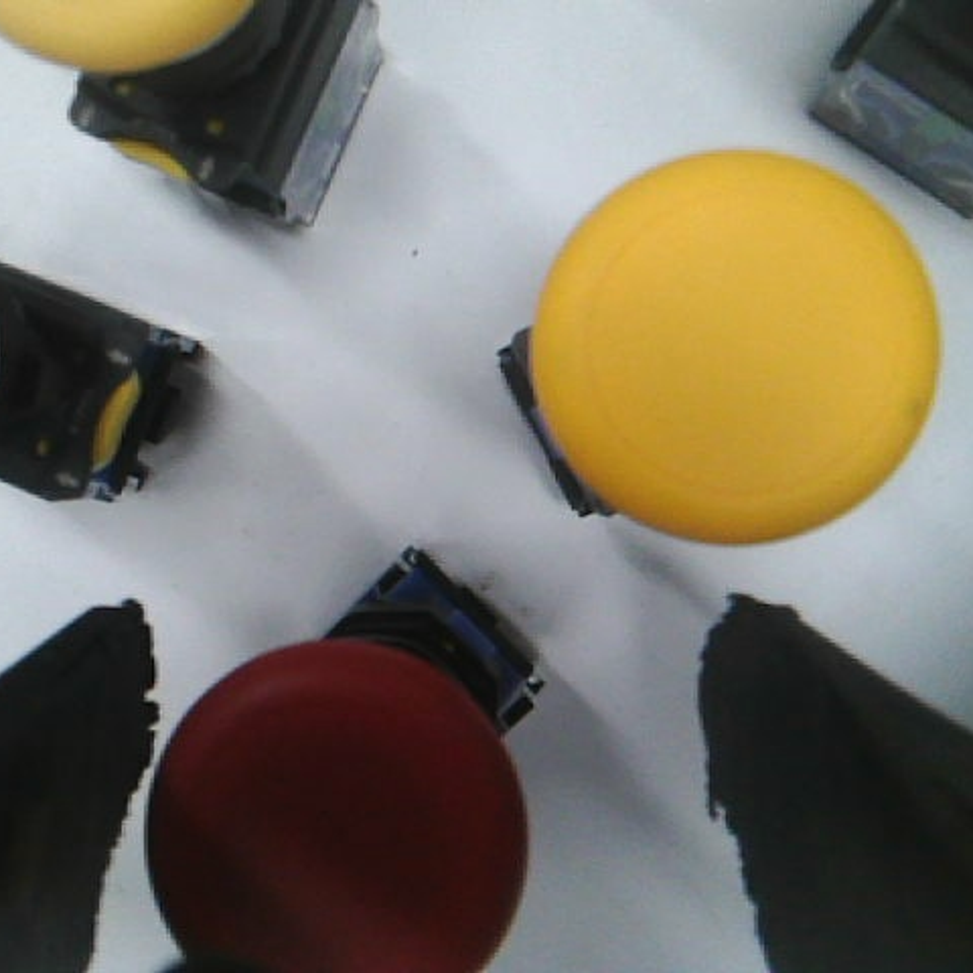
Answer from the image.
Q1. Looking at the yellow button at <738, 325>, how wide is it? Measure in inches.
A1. 1.5 in

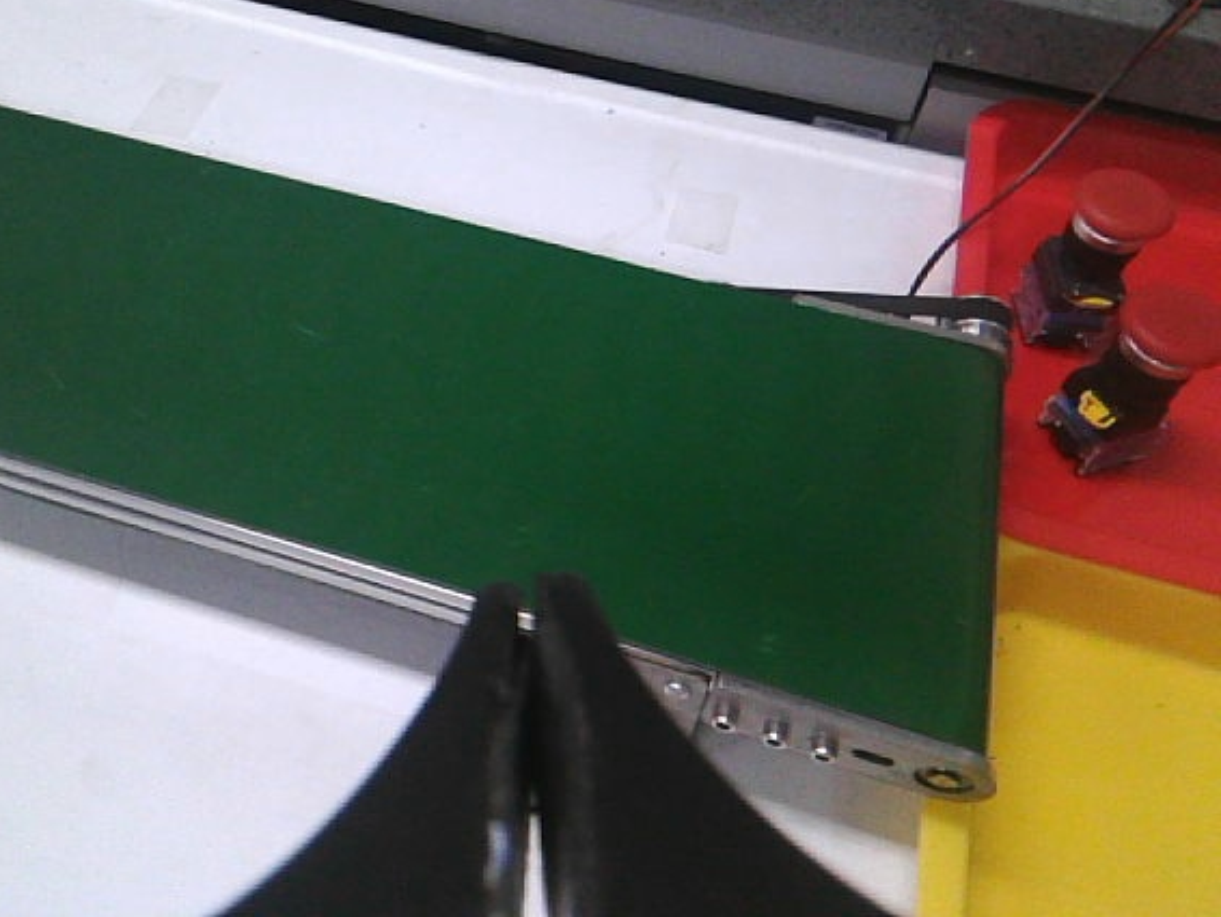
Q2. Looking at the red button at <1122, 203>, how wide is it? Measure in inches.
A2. 1.4 in

